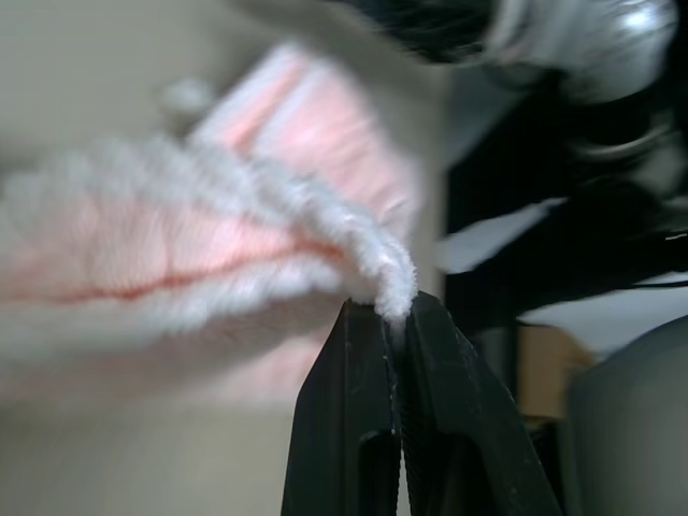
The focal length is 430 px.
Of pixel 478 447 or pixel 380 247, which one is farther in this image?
pixel 380 247

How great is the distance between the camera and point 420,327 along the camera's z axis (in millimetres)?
76

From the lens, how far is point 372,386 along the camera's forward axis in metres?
0.065

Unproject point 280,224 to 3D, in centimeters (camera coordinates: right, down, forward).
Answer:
(-1.3, -0.7, 8.4)

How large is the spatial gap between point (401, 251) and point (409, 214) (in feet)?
0.604

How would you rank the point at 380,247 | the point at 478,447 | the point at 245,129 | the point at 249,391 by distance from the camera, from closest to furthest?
the point at 478,447 < the point at 380,247 < the point at 249,391 < the point at 245,129

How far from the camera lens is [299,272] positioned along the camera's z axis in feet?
0.267

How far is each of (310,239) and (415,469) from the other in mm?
44

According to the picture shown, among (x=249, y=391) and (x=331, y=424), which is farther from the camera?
(x=249, y=391)

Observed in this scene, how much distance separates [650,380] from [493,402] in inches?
11.20

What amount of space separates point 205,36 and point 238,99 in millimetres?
66

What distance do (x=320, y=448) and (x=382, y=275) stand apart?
3.5 cm

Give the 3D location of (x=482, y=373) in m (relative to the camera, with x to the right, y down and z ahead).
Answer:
(0.023, 0.019, 0.069)

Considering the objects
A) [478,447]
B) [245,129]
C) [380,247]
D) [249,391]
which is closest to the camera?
[478,447]

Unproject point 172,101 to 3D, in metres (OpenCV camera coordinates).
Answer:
(-0.088, -0.081, 0.215)

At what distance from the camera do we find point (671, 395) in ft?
0.870

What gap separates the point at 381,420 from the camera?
0.060 metres

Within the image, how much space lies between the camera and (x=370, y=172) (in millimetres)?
249

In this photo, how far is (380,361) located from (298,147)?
178 millimetres

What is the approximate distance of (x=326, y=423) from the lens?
0.062 m

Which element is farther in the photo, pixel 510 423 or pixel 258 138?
pixel 258 138

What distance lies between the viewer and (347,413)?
0.062 metres

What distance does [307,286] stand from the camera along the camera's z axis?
3.25 inches
